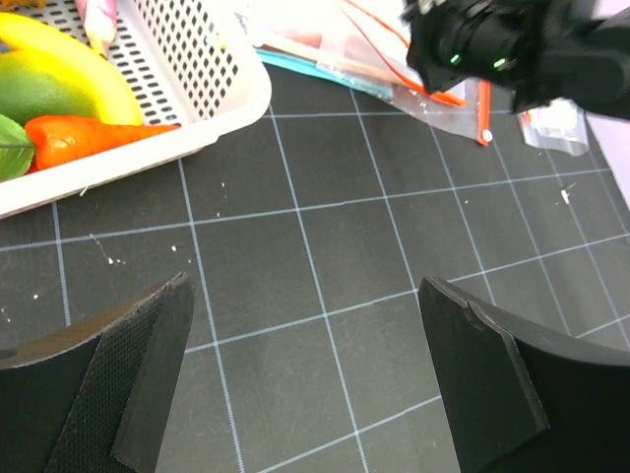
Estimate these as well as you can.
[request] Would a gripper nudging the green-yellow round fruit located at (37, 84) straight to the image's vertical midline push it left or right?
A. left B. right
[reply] B. right
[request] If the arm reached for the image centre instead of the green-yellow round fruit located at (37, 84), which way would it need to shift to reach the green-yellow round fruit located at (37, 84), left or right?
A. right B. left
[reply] B. left
